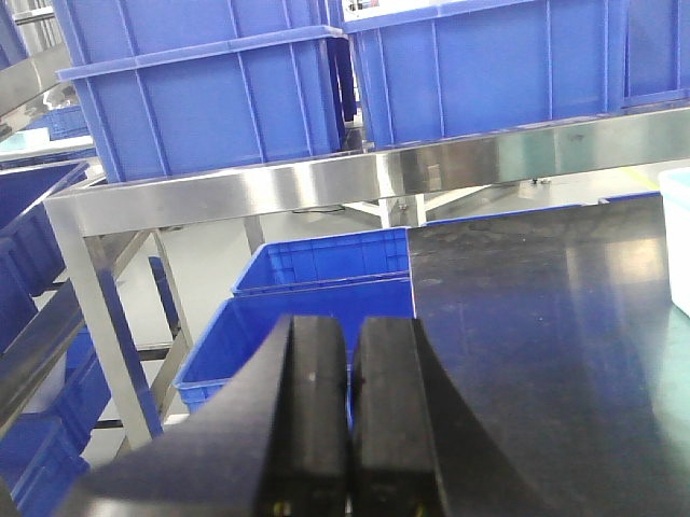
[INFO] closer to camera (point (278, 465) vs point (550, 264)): point (278, 465)
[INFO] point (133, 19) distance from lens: 65.6 cm
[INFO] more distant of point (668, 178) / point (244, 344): point (244, 344)
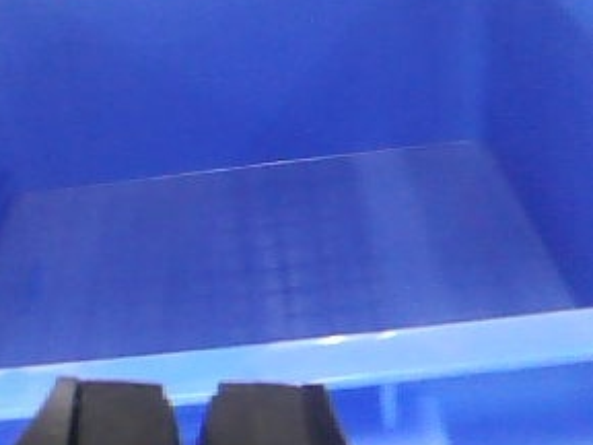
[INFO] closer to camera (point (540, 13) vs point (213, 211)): point (540, 13)
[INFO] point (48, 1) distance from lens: 57.2 cm
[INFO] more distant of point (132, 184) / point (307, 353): point (132, 184)
